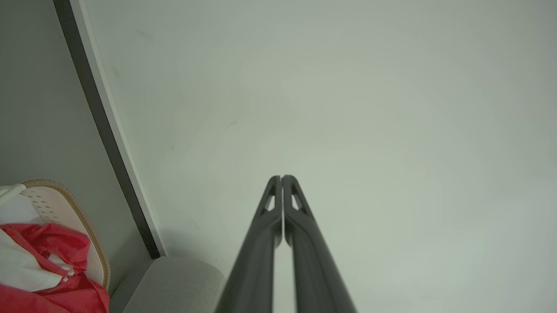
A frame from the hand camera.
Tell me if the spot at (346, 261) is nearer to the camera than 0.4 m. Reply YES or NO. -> NO
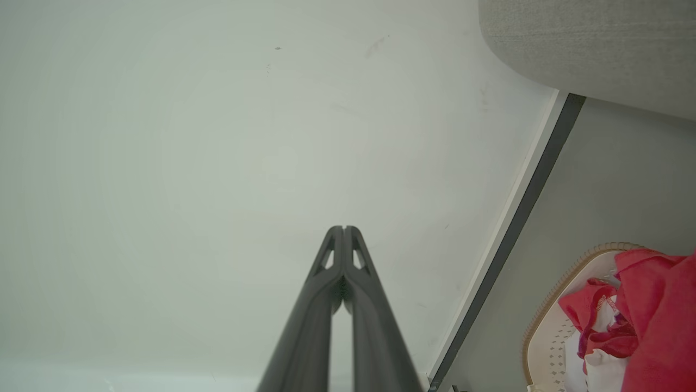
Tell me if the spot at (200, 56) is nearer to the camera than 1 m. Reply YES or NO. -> YES
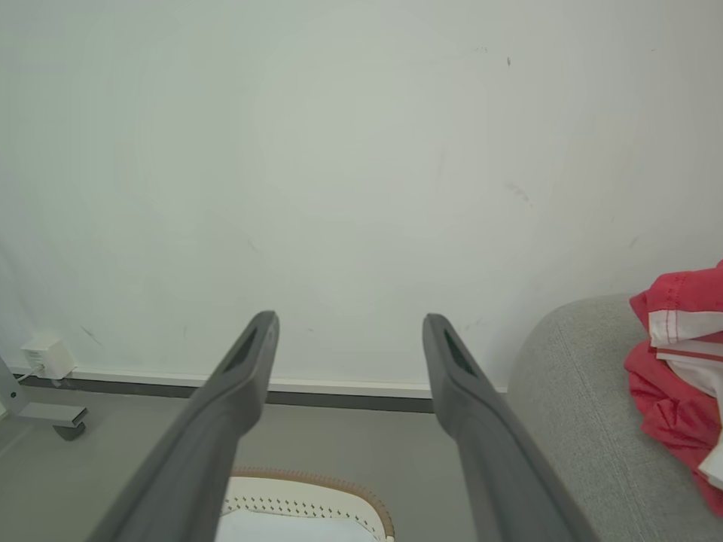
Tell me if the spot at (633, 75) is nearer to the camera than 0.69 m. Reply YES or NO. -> YES
